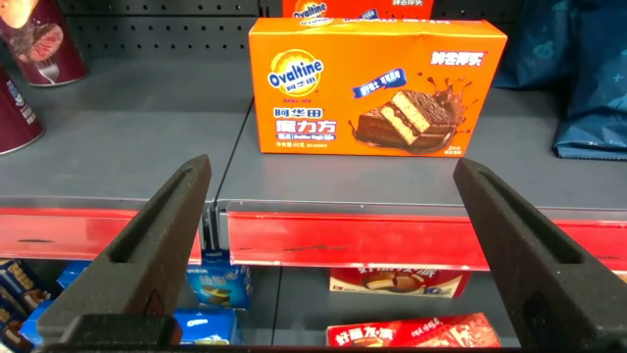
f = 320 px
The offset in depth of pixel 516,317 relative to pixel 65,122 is -25 centimeters.
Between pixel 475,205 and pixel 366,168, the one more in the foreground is pixel 475,205.
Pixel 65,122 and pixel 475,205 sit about 39 centimeters from each other.
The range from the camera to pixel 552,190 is 24 centimeters.
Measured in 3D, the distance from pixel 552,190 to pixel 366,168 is 14 centimeters.
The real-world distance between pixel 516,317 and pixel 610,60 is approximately 30 centimeters.
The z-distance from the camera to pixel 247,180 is 26 centimeters.
